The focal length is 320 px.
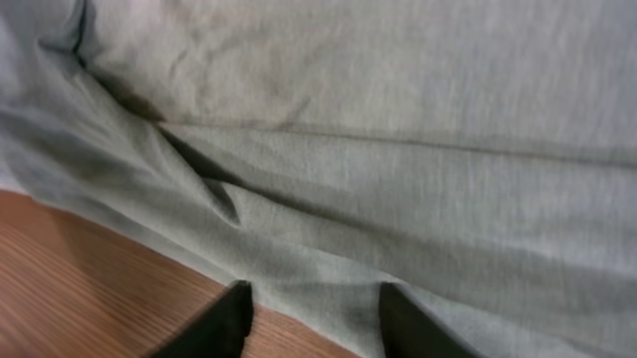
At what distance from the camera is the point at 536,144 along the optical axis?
0.087 meters

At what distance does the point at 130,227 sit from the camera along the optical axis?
16.9 cm

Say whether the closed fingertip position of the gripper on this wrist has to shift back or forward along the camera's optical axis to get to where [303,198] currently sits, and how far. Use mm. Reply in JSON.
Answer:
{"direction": "forward", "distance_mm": 26}

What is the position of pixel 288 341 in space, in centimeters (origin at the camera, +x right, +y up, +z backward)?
(-1.2, -7.4, -14.4)

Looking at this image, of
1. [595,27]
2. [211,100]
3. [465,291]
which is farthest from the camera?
[211,100]

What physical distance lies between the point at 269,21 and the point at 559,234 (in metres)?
0.113

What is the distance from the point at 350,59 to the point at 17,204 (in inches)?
11.11

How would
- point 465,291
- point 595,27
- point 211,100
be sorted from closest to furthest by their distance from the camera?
point 595,27 → point 465,291 → point 211,100

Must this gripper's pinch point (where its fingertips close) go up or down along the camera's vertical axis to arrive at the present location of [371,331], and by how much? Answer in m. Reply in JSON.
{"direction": "down", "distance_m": 0.021}

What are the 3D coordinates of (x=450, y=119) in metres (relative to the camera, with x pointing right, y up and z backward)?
(0.040, 0.017, -0.095)

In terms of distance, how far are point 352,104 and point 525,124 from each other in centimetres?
5.0

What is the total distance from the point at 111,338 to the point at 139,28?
0.661 feet

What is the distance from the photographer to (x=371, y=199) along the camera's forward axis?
0.108 meters

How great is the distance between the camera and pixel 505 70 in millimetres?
86

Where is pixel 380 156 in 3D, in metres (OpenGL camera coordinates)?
(0.021, 0.007, -0.104)

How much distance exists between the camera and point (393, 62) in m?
0.099

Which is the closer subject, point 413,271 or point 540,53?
point 540,53

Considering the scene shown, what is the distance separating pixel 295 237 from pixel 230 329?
1.71 inches

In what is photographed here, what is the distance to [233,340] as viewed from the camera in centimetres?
8.4

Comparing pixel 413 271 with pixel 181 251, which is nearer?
pixel 413 271

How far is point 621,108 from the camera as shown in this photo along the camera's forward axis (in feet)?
0.254

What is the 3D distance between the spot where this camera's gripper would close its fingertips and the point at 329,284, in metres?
0.027

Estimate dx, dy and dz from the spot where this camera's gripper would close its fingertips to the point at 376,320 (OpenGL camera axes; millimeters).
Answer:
(22, -16, -21)

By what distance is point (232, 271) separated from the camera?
0.133 meters

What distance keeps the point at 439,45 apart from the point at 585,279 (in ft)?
0.249

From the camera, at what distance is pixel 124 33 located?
15.0cm

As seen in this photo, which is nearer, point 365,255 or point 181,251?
point 365,255
